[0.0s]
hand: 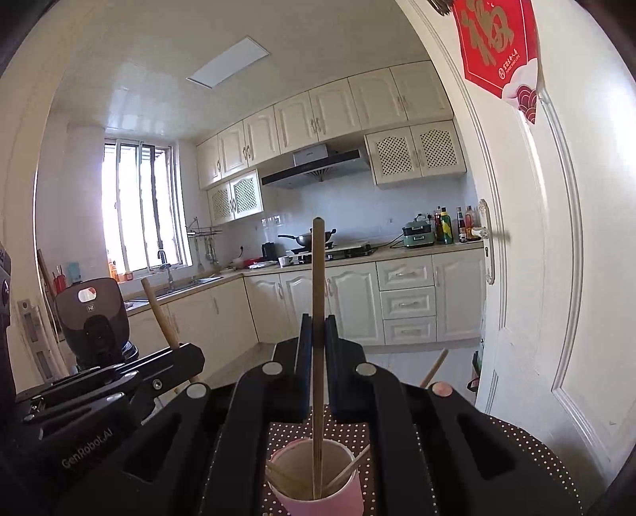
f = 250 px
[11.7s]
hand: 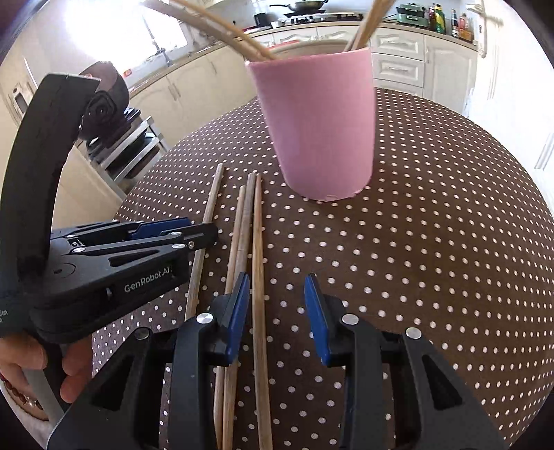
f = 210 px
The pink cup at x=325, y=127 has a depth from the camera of eleven centimetres.
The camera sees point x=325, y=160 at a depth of thirteen centimetres.
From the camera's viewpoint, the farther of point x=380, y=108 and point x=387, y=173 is point x=380, y=108.
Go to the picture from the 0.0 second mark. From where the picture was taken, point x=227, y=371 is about one hundred seventy-eight centimetres away.
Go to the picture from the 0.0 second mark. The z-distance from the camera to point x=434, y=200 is one hundred eighty-nine centimetres.
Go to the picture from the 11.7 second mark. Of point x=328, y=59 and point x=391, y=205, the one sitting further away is point x=391, y=205.
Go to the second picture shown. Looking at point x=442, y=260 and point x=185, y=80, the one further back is point x=185, y=80.
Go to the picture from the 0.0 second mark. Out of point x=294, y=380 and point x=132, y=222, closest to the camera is point x=294, y=380.
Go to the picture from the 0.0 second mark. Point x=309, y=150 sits one hundred ninety-four centimetres from the camera.
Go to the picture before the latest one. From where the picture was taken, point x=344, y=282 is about one hundred eighty centimetres away.
